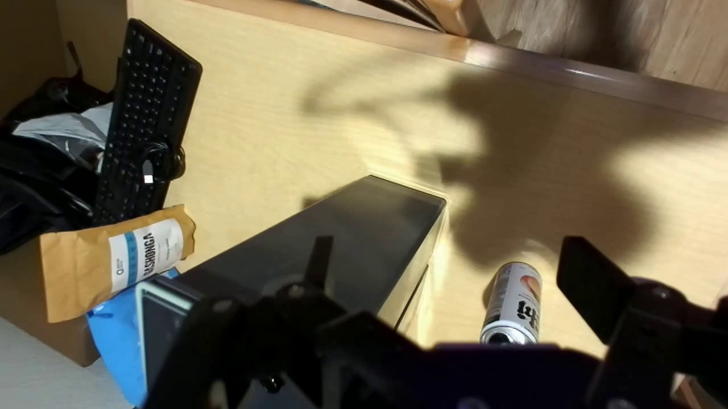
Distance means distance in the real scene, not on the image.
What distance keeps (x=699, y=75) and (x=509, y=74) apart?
2.775ft

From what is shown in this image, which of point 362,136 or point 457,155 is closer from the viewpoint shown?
point 457,155

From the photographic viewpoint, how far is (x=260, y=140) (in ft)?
2.089

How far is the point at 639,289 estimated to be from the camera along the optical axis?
0.118 metres

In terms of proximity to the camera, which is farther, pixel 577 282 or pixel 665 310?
pixel 577 282

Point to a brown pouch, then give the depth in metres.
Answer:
[114,255], 0.667 metres

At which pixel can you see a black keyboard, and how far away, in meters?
(147, 119), 0.686 meters

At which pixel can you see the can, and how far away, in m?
[515, 300], 0.451 m

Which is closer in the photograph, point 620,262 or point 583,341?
point 620,262

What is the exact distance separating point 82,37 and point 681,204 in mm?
1082

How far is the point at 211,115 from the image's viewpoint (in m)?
0.659

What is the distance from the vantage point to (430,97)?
51.5 centimetres

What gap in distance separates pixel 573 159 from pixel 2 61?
1.070 metres

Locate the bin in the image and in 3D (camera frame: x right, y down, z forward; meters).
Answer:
(364, 226), at (-0.004, 0.021, 0.420)

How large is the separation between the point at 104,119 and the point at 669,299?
0.938 m

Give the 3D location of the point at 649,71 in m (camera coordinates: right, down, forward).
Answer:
(0.701, -0.333, 1.039)

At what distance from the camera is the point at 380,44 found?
0.518 meters

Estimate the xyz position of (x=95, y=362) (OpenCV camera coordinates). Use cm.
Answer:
(-67.2, 38.7, 103.1)

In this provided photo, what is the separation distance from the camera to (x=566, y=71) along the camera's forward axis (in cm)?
45.1

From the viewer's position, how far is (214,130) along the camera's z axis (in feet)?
2.188

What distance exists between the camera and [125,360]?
2.485 ft
